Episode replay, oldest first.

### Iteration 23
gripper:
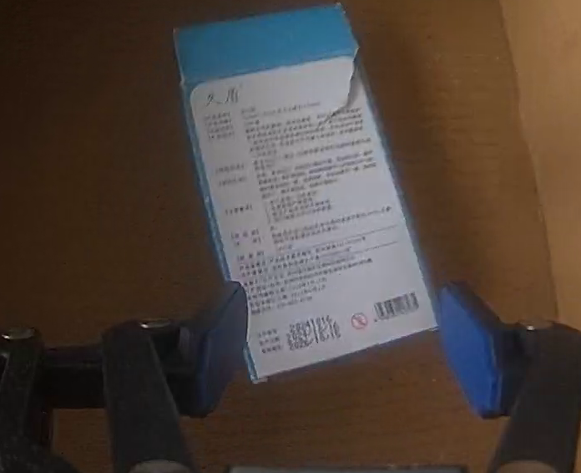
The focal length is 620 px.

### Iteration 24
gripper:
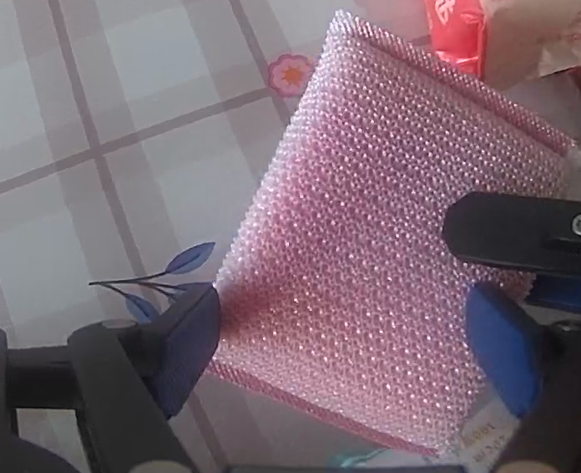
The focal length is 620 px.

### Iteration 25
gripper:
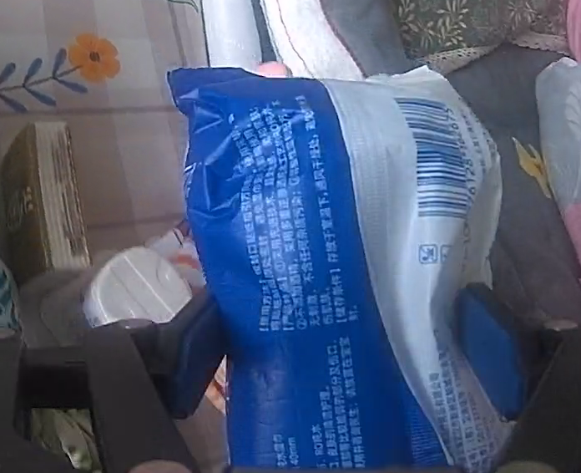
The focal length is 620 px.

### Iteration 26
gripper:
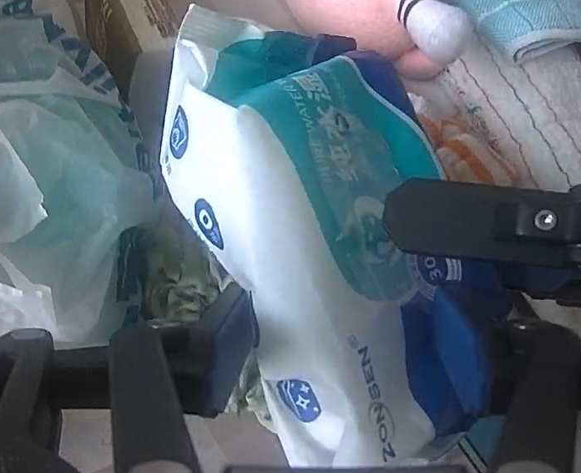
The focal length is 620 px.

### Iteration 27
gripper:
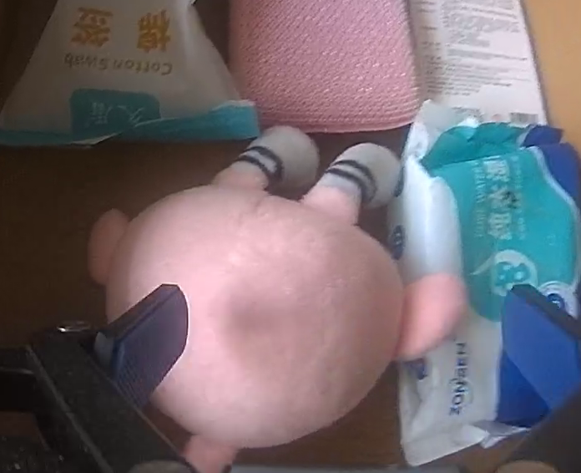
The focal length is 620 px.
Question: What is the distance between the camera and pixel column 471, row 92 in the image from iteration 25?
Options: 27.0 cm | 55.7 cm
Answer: 55.7 cm

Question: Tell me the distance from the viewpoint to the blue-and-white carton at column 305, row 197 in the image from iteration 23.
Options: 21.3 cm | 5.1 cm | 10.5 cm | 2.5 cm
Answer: 21.3 cm

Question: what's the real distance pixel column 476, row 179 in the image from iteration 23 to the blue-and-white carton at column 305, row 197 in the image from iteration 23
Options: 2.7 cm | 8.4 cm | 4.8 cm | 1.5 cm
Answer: 8.4 cm

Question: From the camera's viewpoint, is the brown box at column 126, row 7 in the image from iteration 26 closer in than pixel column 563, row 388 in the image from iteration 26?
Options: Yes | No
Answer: No

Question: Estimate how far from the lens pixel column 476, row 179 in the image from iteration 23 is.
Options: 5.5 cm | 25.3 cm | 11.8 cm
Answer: 25.3 cm

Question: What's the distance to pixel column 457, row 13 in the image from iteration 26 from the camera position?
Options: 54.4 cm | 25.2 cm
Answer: 25.2 cm

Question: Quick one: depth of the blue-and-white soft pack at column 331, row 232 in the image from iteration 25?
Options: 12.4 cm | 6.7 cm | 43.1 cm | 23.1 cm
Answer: 12.4 cm

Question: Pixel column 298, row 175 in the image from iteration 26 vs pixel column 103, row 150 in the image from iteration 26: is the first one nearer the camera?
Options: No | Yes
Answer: Yes

